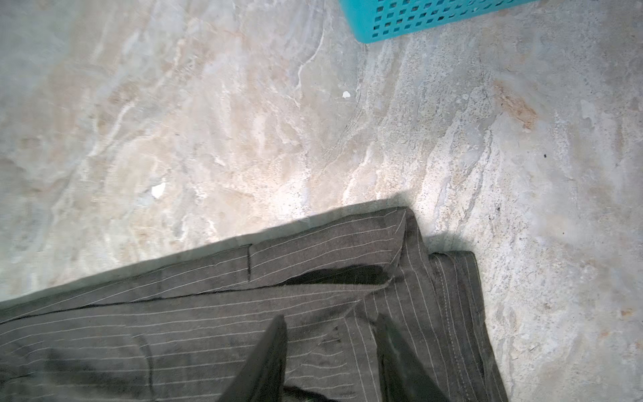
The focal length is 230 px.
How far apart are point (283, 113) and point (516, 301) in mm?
300

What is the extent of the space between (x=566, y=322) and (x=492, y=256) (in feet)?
0.277

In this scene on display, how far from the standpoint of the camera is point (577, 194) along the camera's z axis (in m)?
0.216

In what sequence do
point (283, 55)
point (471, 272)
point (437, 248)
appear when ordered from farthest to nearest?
point (283, 55), point (437, 248), point (471, 272)

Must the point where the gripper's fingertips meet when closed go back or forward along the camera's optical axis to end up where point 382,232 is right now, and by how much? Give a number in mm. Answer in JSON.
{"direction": "forward", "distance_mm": 130}

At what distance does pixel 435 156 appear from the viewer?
234mm

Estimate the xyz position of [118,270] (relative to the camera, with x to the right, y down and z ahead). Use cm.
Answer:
(-25.9, 8.3, 27.6)

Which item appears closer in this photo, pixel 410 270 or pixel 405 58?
pixel 410 270

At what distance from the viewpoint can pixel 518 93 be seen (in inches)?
8.89

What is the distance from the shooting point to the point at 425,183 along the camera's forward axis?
235mm

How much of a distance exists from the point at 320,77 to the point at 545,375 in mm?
358

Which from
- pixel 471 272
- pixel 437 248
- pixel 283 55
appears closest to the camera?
pixel 471 272

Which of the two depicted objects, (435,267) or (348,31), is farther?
(348,31)

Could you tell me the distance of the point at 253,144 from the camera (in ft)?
0.853

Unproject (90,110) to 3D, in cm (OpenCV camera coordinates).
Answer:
(-30.8, -10.5, 29.0)

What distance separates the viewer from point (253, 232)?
257 millimetres

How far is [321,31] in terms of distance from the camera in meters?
0.255

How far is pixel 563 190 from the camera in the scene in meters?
0.217

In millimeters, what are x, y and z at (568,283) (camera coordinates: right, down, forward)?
(227, 76, 214)

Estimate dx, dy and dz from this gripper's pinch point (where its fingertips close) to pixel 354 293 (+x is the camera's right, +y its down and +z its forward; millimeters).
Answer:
(26, 39, 131)

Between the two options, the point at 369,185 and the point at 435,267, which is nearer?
the point at 435,267

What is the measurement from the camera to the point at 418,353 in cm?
21.9

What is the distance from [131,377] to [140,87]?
12.42 inches

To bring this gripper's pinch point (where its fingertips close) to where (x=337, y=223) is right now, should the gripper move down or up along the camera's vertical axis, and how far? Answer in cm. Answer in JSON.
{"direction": "up", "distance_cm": 2.6}

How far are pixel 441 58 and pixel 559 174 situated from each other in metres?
0.158

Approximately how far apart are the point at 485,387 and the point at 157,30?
515 mm

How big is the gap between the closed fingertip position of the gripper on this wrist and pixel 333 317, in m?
0.146
